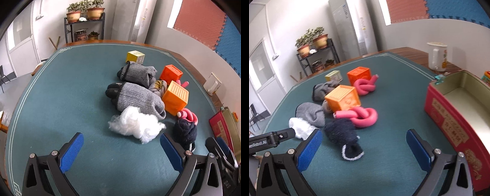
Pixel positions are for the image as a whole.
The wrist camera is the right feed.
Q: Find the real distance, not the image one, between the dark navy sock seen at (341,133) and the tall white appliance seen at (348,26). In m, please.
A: 1.377 m
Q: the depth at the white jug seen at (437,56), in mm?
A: 266 mm
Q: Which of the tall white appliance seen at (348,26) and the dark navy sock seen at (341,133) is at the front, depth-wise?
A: the dark navy sock
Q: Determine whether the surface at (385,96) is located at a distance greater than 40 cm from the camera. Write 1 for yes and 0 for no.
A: 0
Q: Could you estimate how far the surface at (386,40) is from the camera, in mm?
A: 1132 mm
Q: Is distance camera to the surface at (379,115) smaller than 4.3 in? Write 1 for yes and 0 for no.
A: 0
